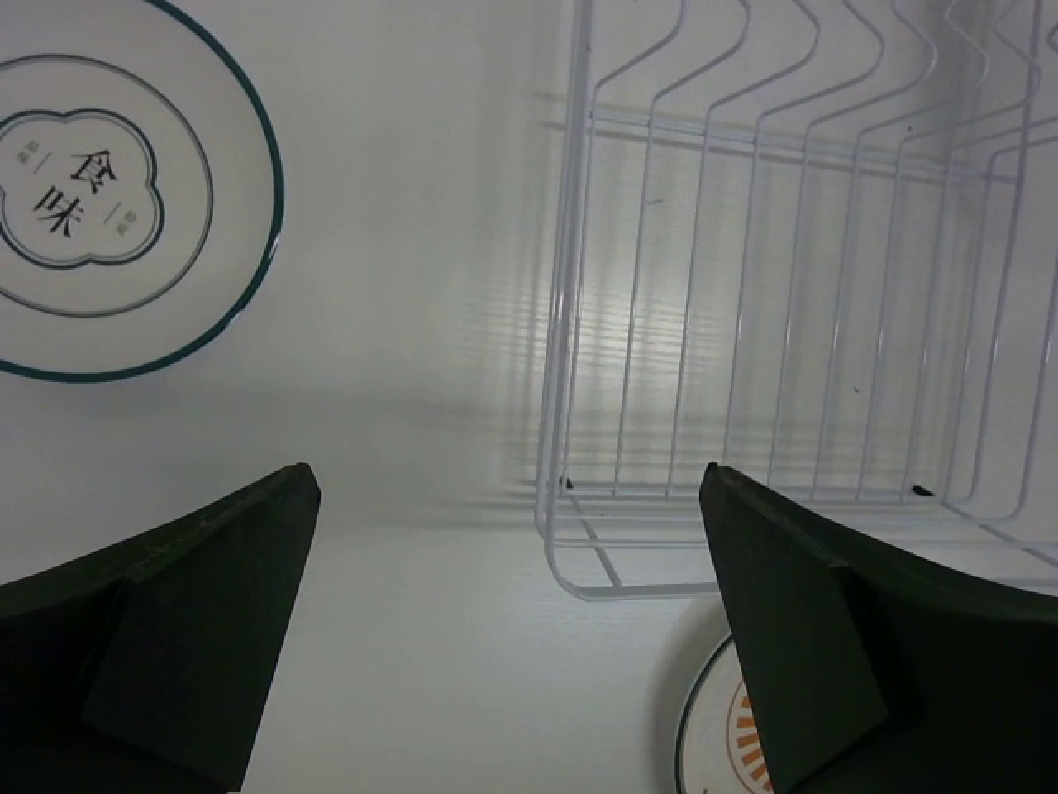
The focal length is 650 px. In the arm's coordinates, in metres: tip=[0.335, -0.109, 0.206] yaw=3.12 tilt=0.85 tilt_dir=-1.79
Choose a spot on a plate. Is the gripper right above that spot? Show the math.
Plate: at (141, 172)
Going straight down, the gripper lands at: (440, 416)
Gap right in the image ~ -0.141 m
Gap up in the image ~ 0.120 m
Image right, in the arm's axes = (cos(yaw), sin(yaw)) = (cos(3.12), sin(3.12)) = (-1.000, 0.022)
Image up, in the arm's axes = (-sin(yaw), cos(yaw)) = (-0.022, -1.000)
Move = gap right * image right + gap up * image up = -0.141 * (-1.000, 0.022) + 0.120 * (-0.022, -1.000) = (0.138, -0.123) m
Goal = tip + move = (0.335, -0.109) + (0.138, -0.123) = (0.473, -0.232) m
Distance to move = sqrt(0.138**2 + (-0.123)**2) = 0.185 m
Lined up (within 0.02 m)? 0.185 >= 0.02, so no
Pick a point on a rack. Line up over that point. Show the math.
Rack: at (805, 273)
Going straight down, the gripper lands at: (440, 416)
Gap right in the image ~ 0.214 m
Gap up in the image ~ 0.080 m
Image right, in the arm's axes = (cos(yaw), sin(yaw)) = (cos(3.12), sin(3.12)) = (-1.000, 0.022)
Image up, in the arm's axes = (-sin(yaw), cos(yaw)) = (-0.022, -1.000)
Move = gap right * image right + gap up * image up = 0.214 * (-1.000, 0.022) + 0.080 * (-0.022, -1.000) = (-0.216, -0.075) m
Goal = tip + move = (0.335, -0.109) + (-0.216, -0.075) = (0.119, -0.184) m
Distance to move = sqrt((-0.216)**2 + (-0.075)**2) = 0.229 m
Lined up to begin with (within 0.02 m)? 0.229 >= 0.02, so no
